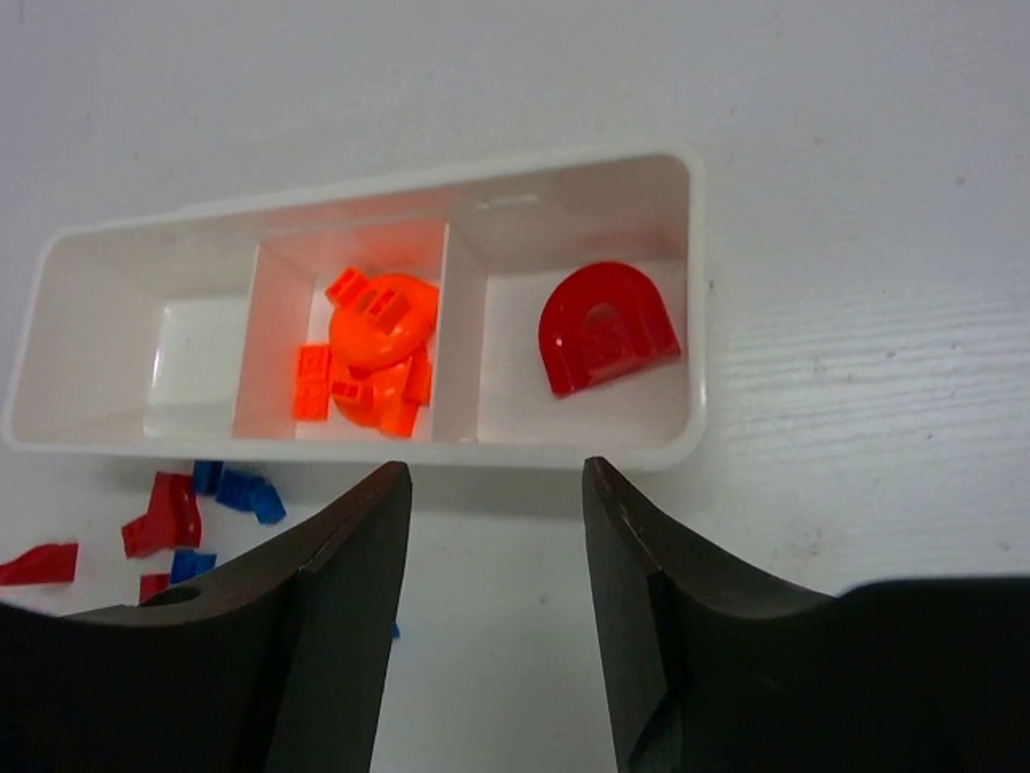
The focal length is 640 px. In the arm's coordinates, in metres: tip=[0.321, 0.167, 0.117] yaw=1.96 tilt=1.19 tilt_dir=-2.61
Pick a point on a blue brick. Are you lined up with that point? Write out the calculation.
Blue brick: pixel (201, 487)
Spot straight below the gripper: (593, 510)
Error right in the picture ≈ -0.178 m
Error up in the picture ≈ 0.018 m
Picture right, in the arm's axes = (cos(yaw), sin(yaw)) = (cos(1.96), sin(1.96)) = (-0.379, 0.925)
Picture up, in the arm's axes = (-sin(yaw), cos(yaw)) = (-0.925, -0.379)
Move = error right × picture right + error up × picture up = -0.178 × (-0.379, 0.925) + 0.018 × (-0.925, -0.379) = (0.051, -0.171) m
Target = tip + move = (0.321, 0.167) + (0.051, -0.171) = (0.372, -0.004) m
Length of the move = √(0.051² + (-0.171)²) = 0.178 m
Lined up (within 0.02 m)? 0.178 ≥ 0.02, so no
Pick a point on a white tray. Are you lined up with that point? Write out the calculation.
White tray: pixel (169, 321)
Spot straight below the gripper: (593, 510)
Error right in the picture ≈ -0.213 m
Error up in the picture ≈ 0.105 m
Picture right, in the arm's axes = (cos(yaw), sin(yaw)) = (cos(1.96), sin(1.96)) = (-0.379, 0.925)
Picture up, in the arm's axes = (-sin(yaw), cos(yaw)) = (-0.925, -0.379)
Move = error right × picture right + error up × picture up = -0.213 × (-0.379, 0.925) + 0.105 × (-0.925, -0.379) = (-0.016, -0.237) m
Target = tip + move = (0.321, 0.167) + (-0.016, -0.237) = (0.305, -0.070) m
Length of the move = √((-0.016)² + (-0.237)²) = 0.238 m
Lined up (within 0.02 m)? 0.238 ≥ 0.02, so no
